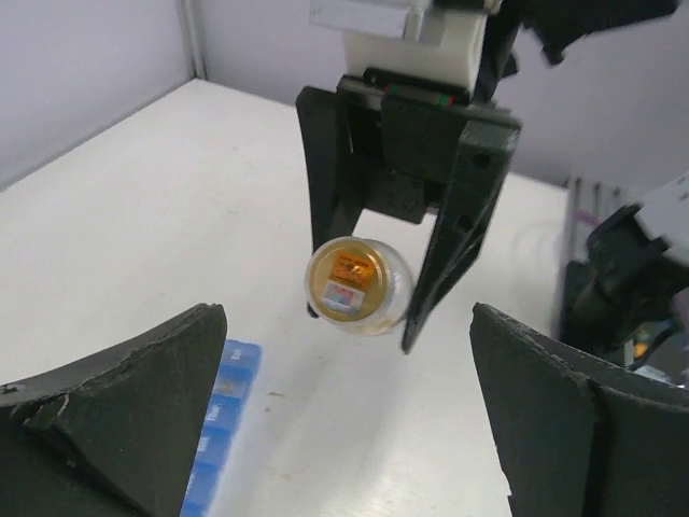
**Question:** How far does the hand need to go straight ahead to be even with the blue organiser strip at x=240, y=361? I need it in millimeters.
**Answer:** Around 97 mm.

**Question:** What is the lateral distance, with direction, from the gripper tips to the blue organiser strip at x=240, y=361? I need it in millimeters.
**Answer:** Left 98 mm.

